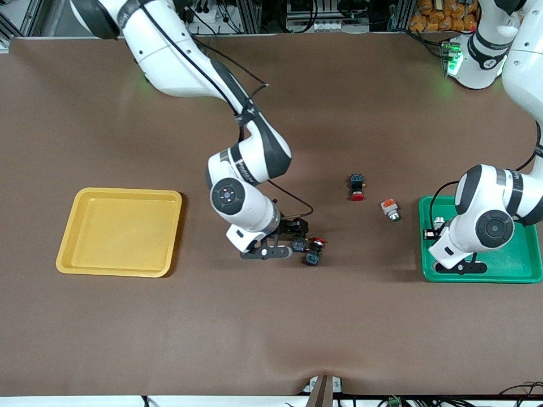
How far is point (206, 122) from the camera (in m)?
1.238
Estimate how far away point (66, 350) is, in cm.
99.5
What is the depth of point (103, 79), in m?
1.306
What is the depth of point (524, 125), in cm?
121.8
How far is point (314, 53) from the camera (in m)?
1.317
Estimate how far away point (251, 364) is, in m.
0.975
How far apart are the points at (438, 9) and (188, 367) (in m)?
2.179
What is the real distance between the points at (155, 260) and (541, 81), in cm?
104.0
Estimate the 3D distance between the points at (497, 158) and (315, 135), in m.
0.583
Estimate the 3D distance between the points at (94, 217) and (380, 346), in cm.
92.5
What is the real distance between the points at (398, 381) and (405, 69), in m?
1.000
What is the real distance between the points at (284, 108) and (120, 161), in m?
0.562
